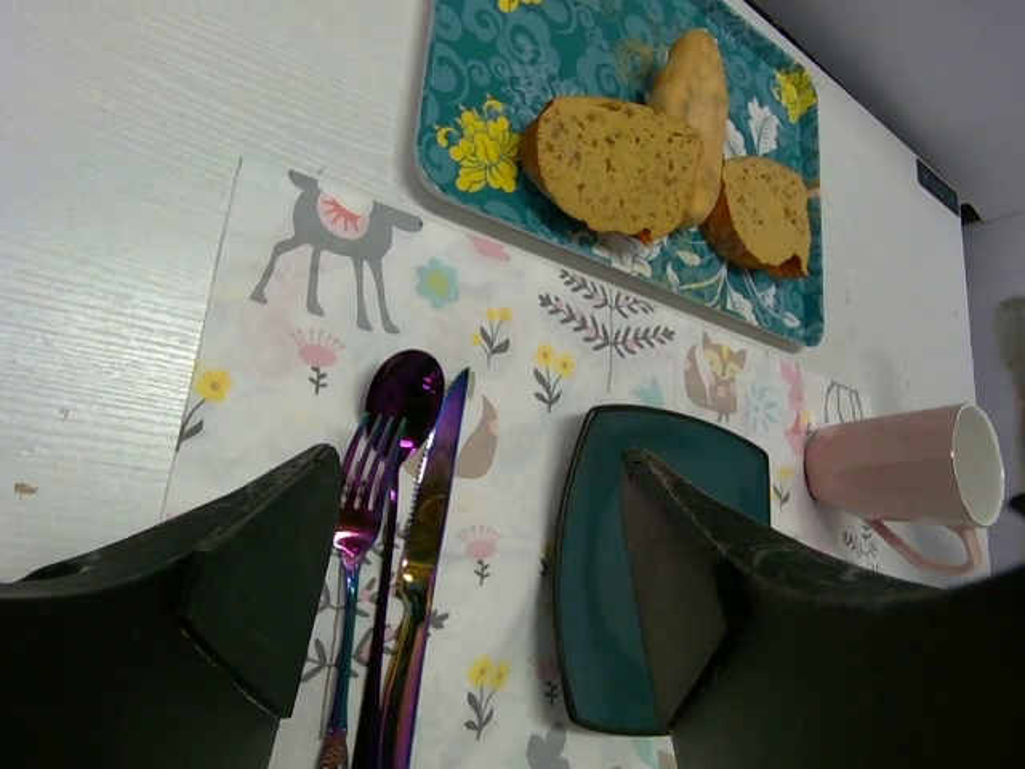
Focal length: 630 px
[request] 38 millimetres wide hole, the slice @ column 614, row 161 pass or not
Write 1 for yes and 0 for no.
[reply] 0
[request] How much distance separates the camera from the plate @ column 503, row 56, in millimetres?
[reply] 380
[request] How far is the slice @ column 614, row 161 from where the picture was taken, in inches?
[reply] 14.7
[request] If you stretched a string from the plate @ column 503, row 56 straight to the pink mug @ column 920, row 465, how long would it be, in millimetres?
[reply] 379
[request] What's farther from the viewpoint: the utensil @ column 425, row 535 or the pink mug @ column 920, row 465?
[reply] pink mug
